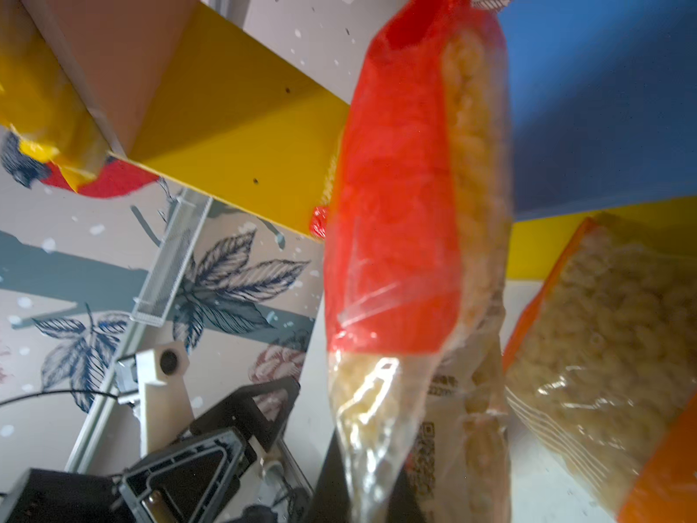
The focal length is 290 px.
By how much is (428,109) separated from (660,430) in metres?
0.239

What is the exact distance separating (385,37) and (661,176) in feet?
0.480

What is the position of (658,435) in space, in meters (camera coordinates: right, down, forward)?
(0.188, 0.098, 0.169)

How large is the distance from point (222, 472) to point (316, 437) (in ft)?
1.380

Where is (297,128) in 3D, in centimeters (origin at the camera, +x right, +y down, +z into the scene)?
(-6.9, -17.0, 40.2)

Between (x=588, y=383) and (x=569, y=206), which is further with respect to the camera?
(x=588, y=383)

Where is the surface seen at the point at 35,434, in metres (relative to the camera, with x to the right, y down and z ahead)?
(-0.572, 0.297, 0.573)

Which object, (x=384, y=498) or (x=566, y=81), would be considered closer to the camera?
(x=384, y=498)

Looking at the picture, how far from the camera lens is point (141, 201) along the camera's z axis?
658mm

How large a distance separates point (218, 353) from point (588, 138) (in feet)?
2.499

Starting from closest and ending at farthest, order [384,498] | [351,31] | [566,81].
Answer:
[384,498] < [566,81] < [351,31]

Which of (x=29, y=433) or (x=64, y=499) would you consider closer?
(x=64, y=499)

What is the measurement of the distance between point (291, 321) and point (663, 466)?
2.358 ft

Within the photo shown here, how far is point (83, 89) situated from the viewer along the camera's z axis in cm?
21.1

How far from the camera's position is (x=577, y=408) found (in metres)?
0.209

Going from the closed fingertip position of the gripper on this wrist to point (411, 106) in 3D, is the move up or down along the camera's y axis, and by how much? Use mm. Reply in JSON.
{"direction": "up", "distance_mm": 79}

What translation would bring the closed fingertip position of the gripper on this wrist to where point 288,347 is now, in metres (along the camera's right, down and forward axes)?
(-0.162, 0.163, 0.698)

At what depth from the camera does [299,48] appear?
60.3 centimetres

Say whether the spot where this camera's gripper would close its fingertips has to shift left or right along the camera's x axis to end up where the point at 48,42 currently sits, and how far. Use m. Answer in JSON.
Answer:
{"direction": "left", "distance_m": 0.172}

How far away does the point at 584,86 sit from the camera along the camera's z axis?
17.0cm

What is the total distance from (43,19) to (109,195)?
0.585 metres

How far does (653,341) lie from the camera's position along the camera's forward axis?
181 millimetres

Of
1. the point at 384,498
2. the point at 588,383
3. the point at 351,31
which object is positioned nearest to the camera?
the point at 384,498

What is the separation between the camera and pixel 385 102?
0.062 m

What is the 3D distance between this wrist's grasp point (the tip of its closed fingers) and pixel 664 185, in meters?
0.162

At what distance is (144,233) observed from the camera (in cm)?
65.9

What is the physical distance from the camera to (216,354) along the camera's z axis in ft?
2.347
